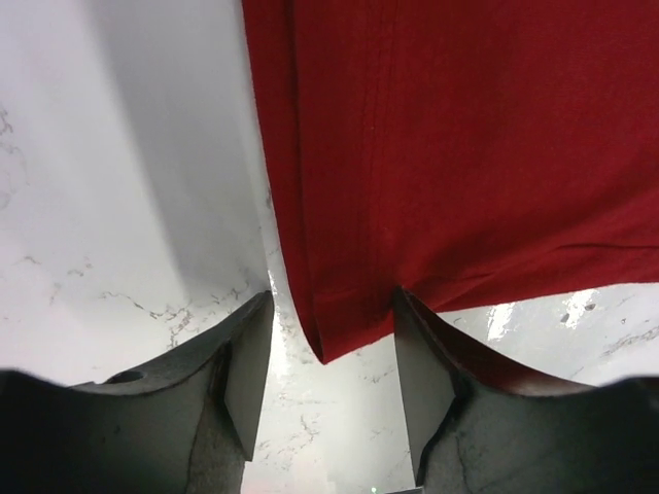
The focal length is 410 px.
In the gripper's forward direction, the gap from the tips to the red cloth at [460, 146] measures 0.021m.
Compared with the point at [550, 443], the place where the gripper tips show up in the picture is higher.
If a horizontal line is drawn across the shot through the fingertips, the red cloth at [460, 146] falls above it.
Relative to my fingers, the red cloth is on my right.
